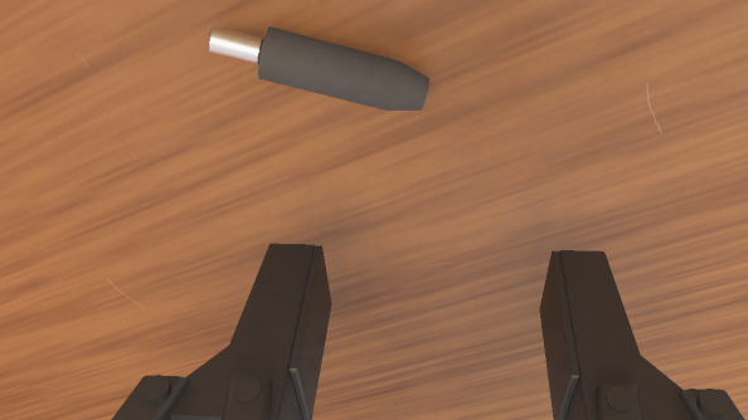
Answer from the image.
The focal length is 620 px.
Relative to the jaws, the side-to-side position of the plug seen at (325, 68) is 22 millimetres left.
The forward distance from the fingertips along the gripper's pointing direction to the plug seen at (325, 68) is 21 millimetres.
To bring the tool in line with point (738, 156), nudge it right.
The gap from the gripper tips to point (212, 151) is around 63 millimetres.
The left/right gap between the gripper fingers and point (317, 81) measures 24 millimetres left.
